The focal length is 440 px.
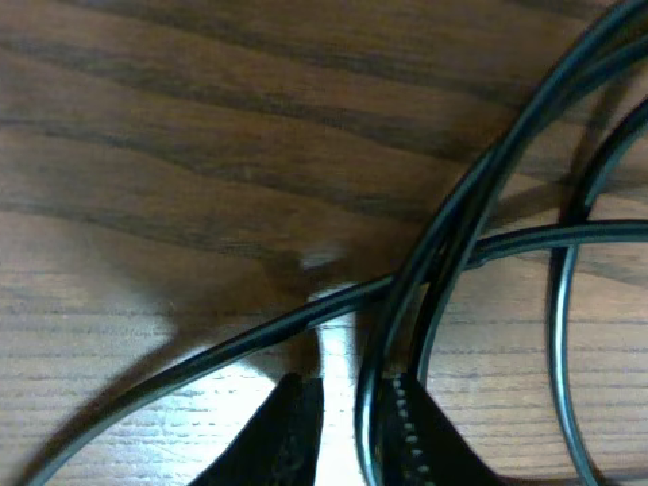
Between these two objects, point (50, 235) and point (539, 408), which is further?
point (539, 408)

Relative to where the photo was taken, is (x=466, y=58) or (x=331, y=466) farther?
(x=331, y=466)

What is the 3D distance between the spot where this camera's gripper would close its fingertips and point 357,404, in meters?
0.003

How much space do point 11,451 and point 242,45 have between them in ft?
0.33

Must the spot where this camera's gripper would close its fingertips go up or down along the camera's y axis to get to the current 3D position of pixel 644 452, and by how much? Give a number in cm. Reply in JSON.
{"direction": "down", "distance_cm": 2.6}

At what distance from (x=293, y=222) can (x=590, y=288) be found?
0.07 m

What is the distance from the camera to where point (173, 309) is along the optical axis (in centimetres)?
8.9

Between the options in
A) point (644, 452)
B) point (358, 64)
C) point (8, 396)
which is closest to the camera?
point (358, 64)

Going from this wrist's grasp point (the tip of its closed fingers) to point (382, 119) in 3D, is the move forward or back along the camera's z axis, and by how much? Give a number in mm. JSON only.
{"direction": "back", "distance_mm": 17}

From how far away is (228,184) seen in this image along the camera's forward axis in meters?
0.08

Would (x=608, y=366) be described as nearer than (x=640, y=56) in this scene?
No

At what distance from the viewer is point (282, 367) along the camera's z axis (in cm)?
9.7

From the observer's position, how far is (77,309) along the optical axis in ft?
0.29

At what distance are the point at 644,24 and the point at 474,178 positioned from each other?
0.04 meters

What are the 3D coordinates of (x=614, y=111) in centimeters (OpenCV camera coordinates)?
(5.5, -2.5, 7.9)

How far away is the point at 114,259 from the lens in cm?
8.5

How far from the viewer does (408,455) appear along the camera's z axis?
69mm

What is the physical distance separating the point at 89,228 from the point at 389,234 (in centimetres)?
5.6

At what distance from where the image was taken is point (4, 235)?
8.1cm

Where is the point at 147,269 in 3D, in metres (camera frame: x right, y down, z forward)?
(-0.033, 0.005, 0.086)

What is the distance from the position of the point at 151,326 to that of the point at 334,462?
2.21 inches

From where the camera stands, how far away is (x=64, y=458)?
10.1 cm

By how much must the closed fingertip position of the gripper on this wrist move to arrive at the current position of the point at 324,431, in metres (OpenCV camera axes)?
(-0.005, 0.011, 0.009)

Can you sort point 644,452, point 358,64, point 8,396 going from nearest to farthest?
1. point 358,64
2. point 8,396
3. point 644,452

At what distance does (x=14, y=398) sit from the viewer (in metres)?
0.10

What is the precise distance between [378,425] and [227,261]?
4.8 cm

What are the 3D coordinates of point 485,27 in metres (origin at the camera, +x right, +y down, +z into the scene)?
(0.028, -0.037, 0.073)
